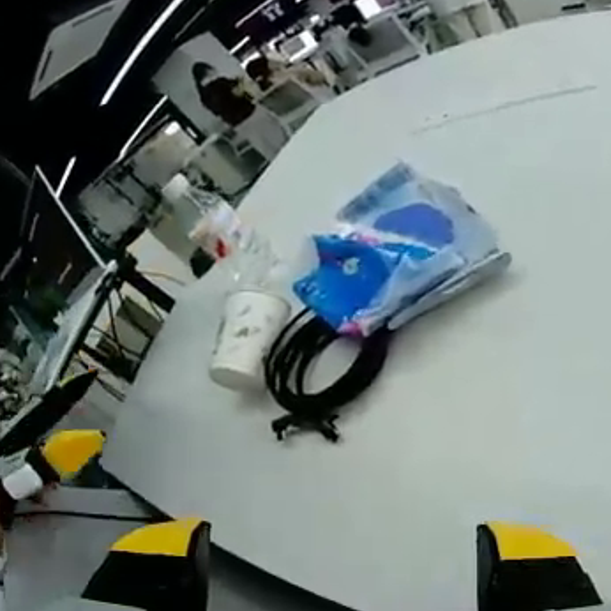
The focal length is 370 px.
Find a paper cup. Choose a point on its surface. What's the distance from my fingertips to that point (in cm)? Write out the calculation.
Where the fingertips would meet: pixel (368, 501), depth ≈ 12.8 cm
Paper cup: pixel (256, 313), depth ≈ 32.7 cm
Ahead = object depth - fingertip depth = 32.7 - 12.8 = 19.9 cm
Right of the fingertips ≈ -8.3 cm
Down from the fingertips ≈ -8.8 cm
Straight-line distance = √(ahead² + right² + down²) = √(19.9² + (-8.3)² + (-8.8)²) = 23.3 cm
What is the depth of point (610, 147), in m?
0.246
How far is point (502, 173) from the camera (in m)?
0.317
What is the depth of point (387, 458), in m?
0.227
